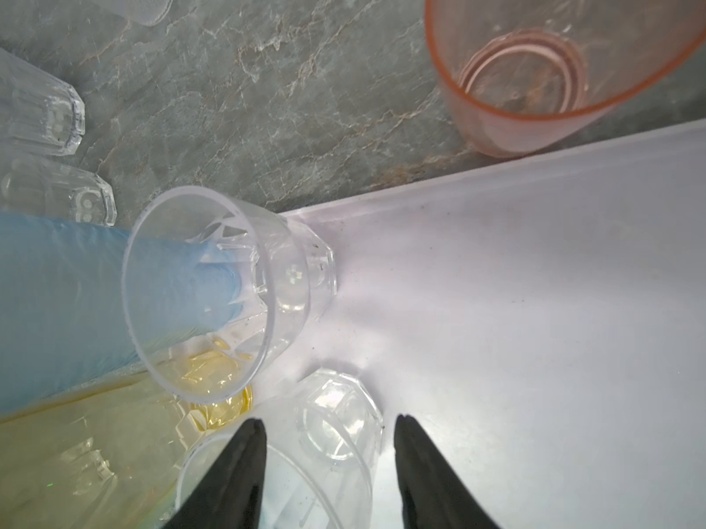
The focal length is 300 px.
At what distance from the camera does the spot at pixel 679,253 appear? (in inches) Looks like 6 inches.
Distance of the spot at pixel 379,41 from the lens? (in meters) 0.18 meters or so.
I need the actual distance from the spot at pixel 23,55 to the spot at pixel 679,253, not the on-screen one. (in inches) Roughly 22 inches.
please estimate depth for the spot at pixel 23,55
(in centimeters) 30 centimeters or so.
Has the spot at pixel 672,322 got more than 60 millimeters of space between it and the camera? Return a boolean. True
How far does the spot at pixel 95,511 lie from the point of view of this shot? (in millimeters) 112 millimeters, roughly.
